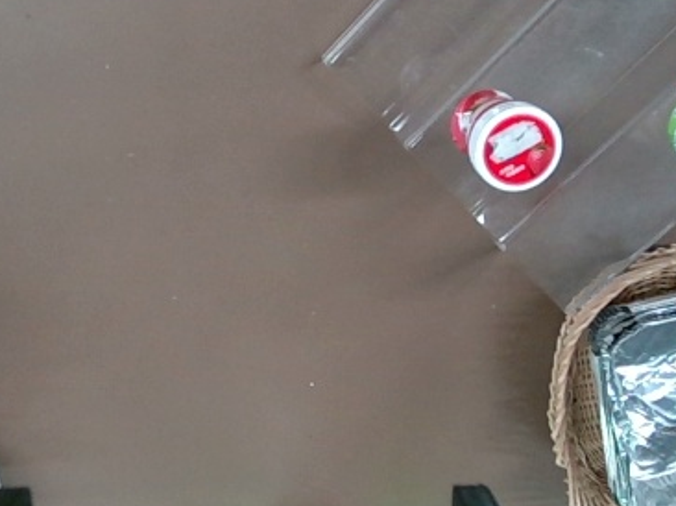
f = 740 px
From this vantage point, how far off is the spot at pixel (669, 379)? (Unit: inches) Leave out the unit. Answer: 24.5
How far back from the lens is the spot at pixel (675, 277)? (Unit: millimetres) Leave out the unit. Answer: 634
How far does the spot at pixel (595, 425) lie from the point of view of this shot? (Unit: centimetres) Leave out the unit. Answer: 69.3
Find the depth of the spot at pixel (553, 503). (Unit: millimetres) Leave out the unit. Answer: 773
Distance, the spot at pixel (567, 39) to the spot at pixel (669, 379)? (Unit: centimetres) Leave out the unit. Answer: 28.9
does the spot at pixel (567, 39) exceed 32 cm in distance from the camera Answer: Yes.
